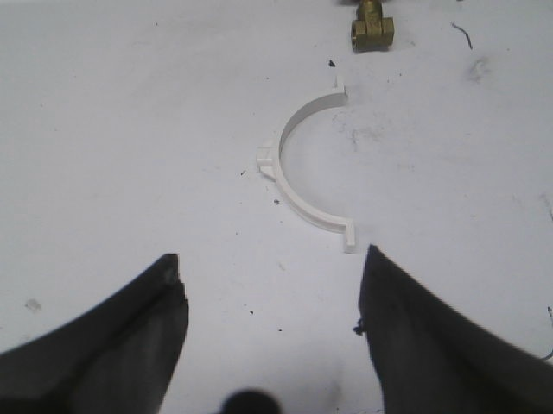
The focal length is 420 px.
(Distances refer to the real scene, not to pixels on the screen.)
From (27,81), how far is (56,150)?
3.24 inches

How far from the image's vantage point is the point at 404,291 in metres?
0.096

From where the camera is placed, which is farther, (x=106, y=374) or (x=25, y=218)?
(x=25, y=218)

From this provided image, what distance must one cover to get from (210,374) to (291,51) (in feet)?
0.918

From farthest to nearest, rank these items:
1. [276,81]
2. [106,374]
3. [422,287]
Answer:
[276,81]
[422,287]
[106,374]

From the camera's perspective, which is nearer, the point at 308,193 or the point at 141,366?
the point at 141,366

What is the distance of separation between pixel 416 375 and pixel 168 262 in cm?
6.4

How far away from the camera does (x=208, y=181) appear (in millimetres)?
340

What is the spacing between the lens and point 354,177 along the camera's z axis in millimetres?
339

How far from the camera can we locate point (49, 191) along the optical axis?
1.115 ft

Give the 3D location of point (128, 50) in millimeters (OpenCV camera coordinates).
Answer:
(-138, -128, 397)

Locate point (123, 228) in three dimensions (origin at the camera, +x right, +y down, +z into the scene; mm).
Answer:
(-117, 31, 326)

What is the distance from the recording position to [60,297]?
307mm

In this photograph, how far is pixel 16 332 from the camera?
298mm

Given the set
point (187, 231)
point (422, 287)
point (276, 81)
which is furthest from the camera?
point (276, 81)

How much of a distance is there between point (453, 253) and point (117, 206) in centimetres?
25.7

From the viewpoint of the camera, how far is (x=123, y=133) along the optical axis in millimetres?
360

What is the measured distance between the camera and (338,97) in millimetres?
360

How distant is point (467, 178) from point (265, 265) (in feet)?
0.564

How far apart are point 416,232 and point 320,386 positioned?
129 mm

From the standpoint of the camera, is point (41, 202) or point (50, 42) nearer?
point (41, 202)

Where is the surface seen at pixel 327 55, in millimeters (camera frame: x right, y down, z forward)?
(46, -121, 390)

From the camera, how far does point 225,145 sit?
354 millimetres
